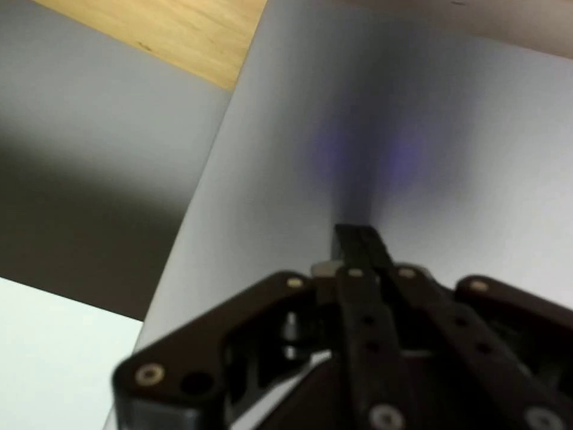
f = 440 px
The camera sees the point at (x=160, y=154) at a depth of 30.5 inches.
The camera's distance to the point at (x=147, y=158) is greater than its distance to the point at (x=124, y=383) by 26.7 inches.
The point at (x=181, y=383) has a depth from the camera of 3.4 inches.
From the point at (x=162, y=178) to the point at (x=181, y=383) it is 27.9 inches.
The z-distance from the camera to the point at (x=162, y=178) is 29.9 inches.
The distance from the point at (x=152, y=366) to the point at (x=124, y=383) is 0.3 inches.
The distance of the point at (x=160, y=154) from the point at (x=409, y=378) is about 29.5 inches.
